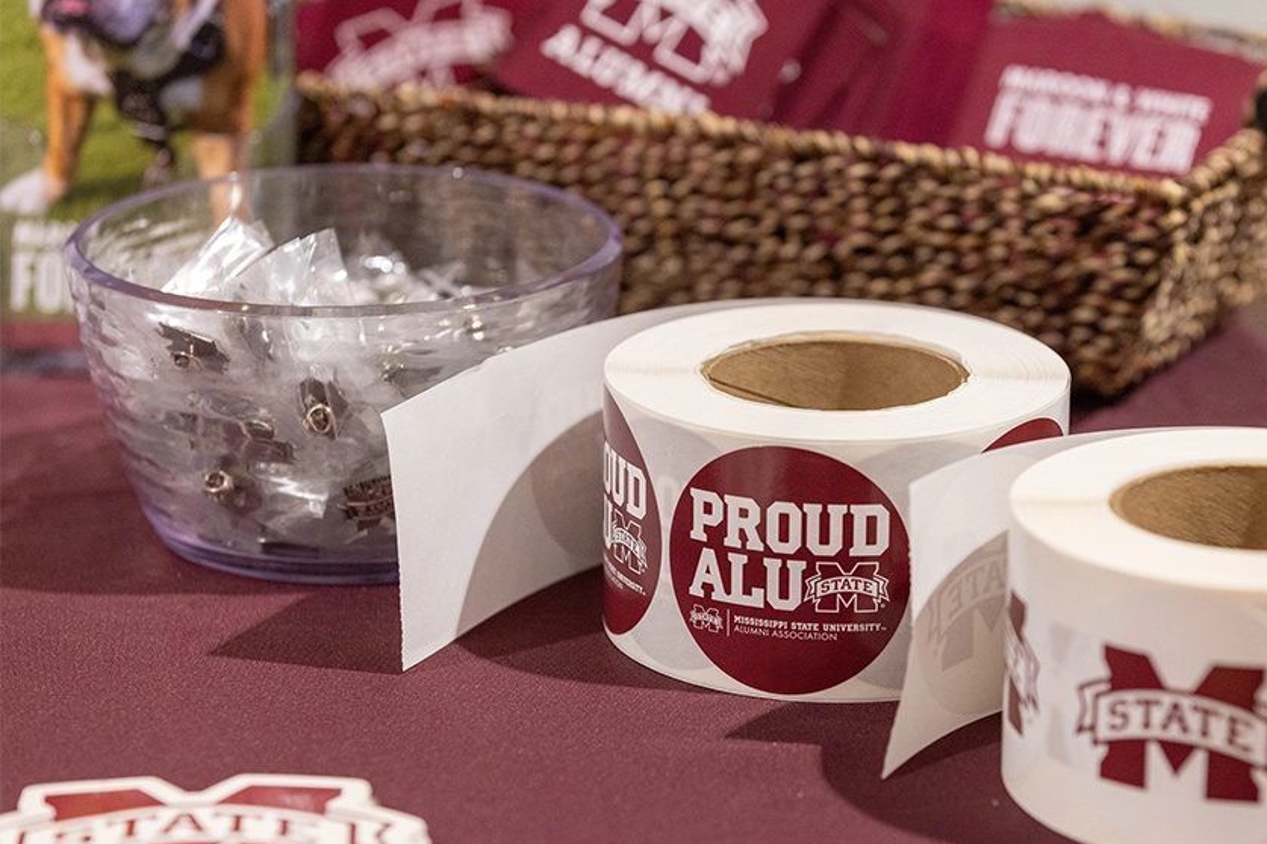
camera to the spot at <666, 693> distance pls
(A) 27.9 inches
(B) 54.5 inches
A
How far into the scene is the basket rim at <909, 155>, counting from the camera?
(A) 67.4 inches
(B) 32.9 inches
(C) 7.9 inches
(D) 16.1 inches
B
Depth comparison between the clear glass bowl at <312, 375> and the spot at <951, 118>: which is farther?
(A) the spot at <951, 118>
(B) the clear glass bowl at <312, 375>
A
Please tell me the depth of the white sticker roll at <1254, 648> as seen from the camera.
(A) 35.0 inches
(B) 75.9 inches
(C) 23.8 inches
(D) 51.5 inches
C
